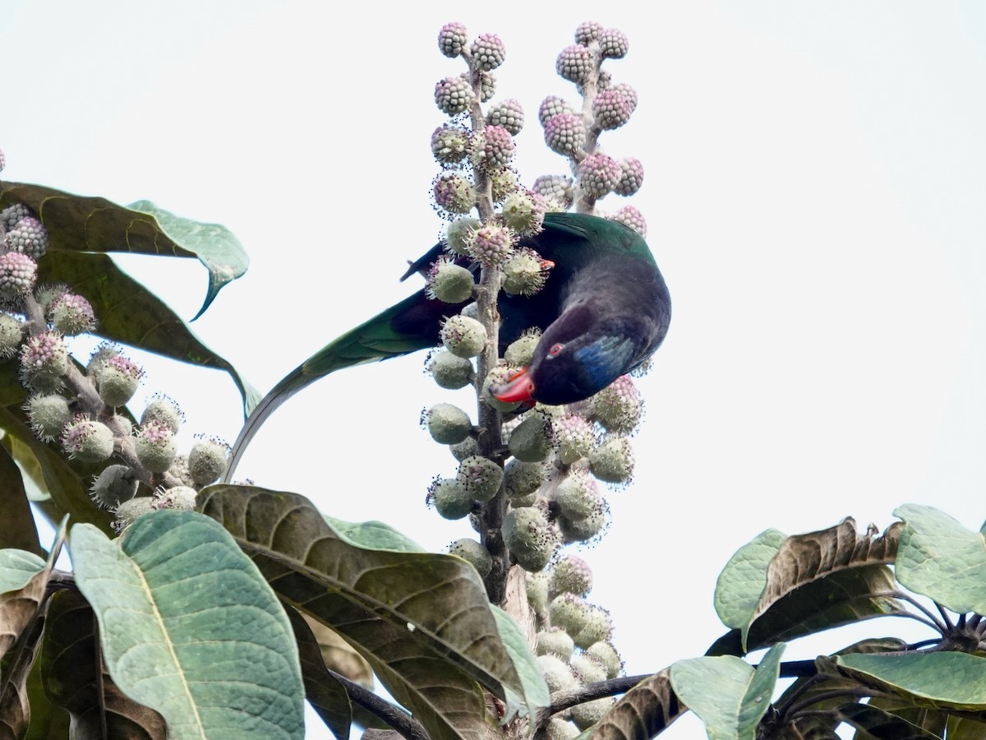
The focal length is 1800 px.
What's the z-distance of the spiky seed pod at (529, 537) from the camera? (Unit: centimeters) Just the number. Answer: 56.2
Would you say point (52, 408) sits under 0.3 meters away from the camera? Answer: no
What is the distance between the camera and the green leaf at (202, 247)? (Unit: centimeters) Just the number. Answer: 54.6
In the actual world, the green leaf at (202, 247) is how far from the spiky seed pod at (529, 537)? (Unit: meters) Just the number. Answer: 0.135
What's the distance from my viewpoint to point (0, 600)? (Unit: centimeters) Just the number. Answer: 43.9
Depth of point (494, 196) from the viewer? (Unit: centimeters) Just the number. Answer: 62.0
